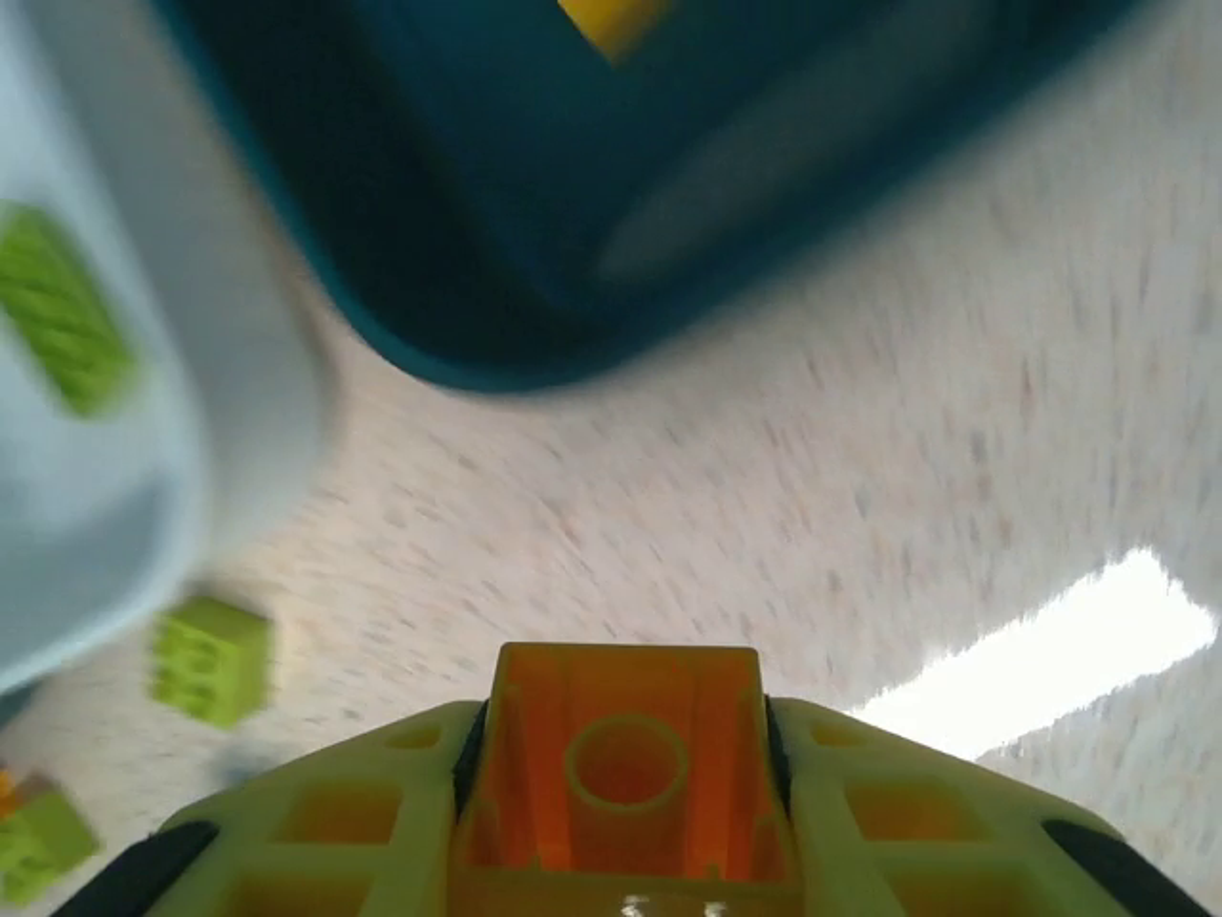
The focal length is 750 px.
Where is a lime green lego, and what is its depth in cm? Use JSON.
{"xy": [214, 648], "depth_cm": 23.2}
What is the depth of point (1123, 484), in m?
0.164
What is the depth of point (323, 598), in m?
0.239
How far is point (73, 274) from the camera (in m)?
0.230
